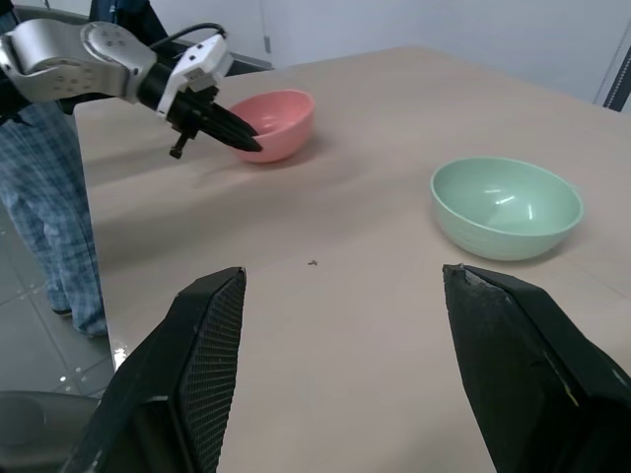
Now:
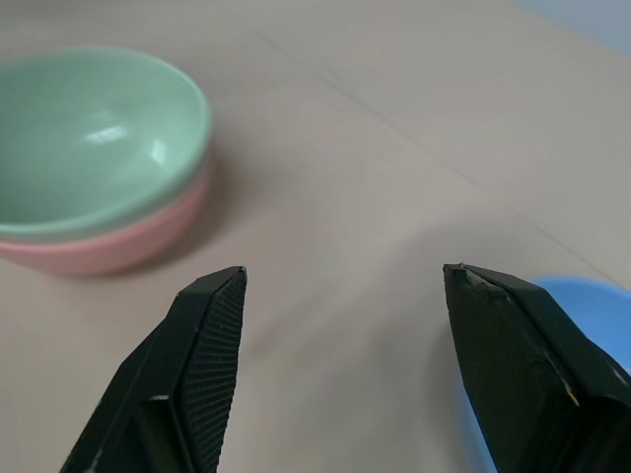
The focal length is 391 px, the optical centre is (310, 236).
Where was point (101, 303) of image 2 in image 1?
[314, 359]
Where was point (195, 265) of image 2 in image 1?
[383, 339]
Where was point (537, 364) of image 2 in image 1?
on the gripper
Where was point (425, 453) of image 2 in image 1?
out of view
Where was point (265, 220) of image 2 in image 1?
[438, 308]
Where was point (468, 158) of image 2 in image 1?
out of view
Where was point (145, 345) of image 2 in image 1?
on the gripper
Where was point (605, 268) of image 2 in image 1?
out of view
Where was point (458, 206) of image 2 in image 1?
[626, 313]
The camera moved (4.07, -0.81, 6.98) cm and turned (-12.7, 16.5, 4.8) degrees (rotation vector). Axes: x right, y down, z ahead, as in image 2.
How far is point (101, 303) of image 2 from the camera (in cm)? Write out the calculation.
Match in image 1: (314, 359)
Lens distortion: small
Without the rotation = (314, 359) rotated by (12.7, -16.5, -4.8) degrees = (207, 275)
Disparity in x = 207 − 101 = 106 px
Pixels from centre = 207 − 310 = -103 px
Depth = (focal length × move right − pixels from centre × move ahead) ÷ disparity = (391 × 4.07 − (-103) × 6.98) ÷ 106 = (1591.37 − (-718.94)) ÷ 106 = 2310.31 ÷ 106 = 21.8 cm
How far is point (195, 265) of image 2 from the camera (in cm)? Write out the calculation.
Match in image 1: (383, 339)
Lens distortion: small
Without the rotation = (383, 339) rotated by (12.7, -16.5, -4.8) degrees = (273, 247)
Disparity in x = 273 − 195 = 78 px
Pixels from centre = 273 − 310 = -37 px
Depth = (focal length × move right − pixels from centre × move ahead) ÷ disparity = (391 × 4.07 − (-37) × 6.98) ÷ 78 = (1591.37 − (-258.26)) ÷ 78 = 1849.63 ÷ 78 = 23.7 cm
